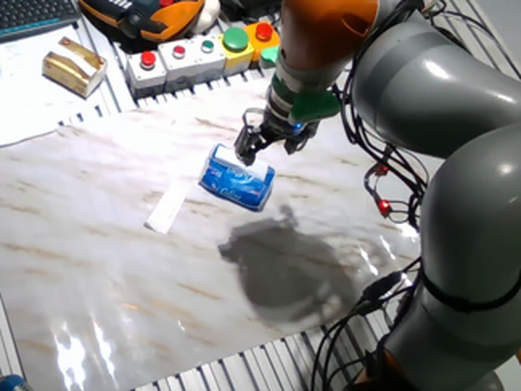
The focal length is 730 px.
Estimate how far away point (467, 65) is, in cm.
82.4
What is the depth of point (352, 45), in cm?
99.6
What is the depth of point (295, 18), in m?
0.990
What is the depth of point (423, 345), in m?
0.895
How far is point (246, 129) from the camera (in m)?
1.237
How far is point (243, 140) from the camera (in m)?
1.252
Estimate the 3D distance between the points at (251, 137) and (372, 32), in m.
0.293
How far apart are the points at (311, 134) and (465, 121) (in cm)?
48.7
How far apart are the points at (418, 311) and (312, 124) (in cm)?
47.5
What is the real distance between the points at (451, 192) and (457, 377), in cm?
27.4
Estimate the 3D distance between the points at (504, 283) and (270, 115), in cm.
53.5
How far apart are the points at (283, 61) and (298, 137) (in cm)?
22.7
